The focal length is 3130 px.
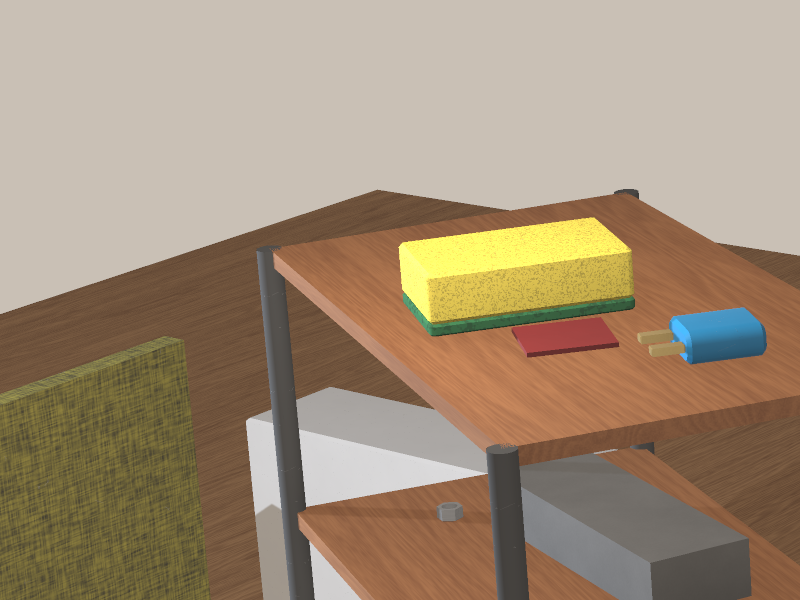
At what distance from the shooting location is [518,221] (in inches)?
69.26

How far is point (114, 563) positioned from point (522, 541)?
0.851 m

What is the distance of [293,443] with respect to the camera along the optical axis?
1771 mm

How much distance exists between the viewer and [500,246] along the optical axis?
158.7 cm

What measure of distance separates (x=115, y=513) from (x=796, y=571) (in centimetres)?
69.3

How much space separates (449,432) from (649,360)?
250.2 centimetres

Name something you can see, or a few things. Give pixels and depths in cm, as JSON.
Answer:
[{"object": "sponge", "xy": [516, 276], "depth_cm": 155.6}, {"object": "block", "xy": [630, 533], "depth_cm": 161.8}]

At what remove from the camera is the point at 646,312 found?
1.568 metres

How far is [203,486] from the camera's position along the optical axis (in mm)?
5910

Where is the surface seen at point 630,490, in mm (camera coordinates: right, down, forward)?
(124, 102, 1680)

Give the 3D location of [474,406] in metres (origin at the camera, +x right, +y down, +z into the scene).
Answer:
(0.034, 0.049, 1.445)

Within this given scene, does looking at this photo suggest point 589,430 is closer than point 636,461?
Yes

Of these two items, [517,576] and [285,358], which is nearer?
[517,576]

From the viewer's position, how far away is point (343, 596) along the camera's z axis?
13.341 ft

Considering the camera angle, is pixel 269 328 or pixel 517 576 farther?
pixel 269 328

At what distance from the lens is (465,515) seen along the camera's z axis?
69.11 inches

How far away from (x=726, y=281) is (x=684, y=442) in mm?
4346

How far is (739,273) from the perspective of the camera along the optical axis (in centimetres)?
162.2
